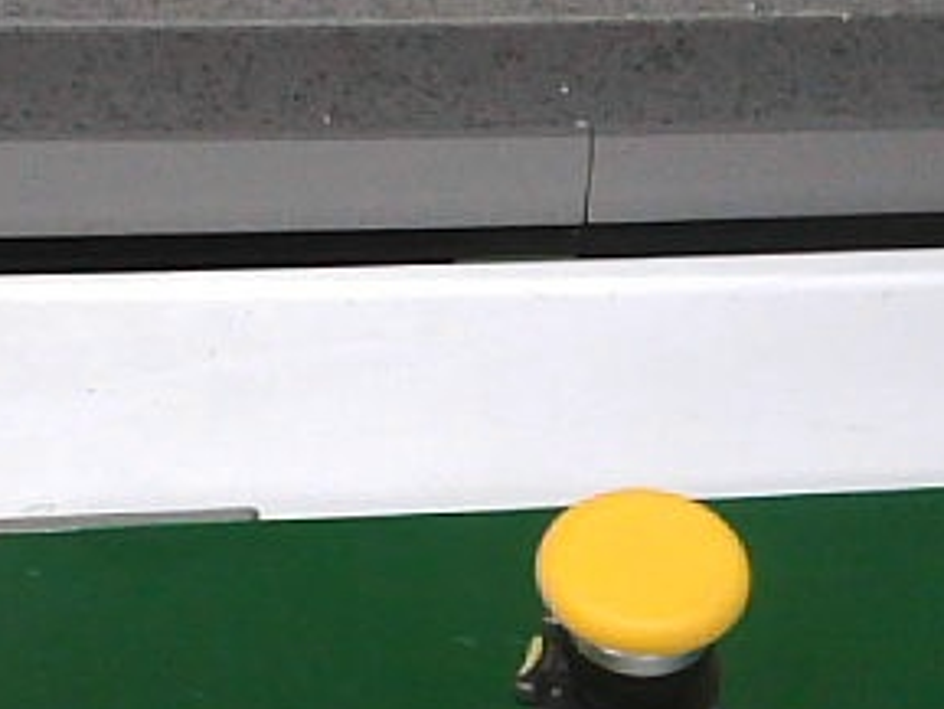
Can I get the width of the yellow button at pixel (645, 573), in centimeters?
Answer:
3.9 cm
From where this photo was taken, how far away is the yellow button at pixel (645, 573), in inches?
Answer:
11.6 in
